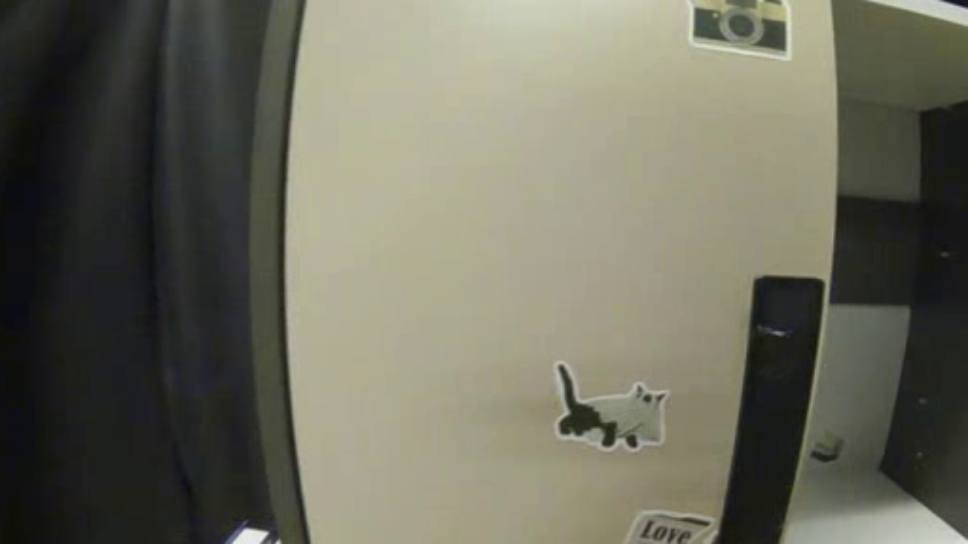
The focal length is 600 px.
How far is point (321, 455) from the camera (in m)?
0.264
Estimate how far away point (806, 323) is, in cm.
21.9
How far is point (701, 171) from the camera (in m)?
0.248
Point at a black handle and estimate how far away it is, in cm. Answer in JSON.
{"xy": [783, 332], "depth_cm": 22.0}
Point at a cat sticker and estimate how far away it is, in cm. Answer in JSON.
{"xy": [605, 423], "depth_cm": 26.4}
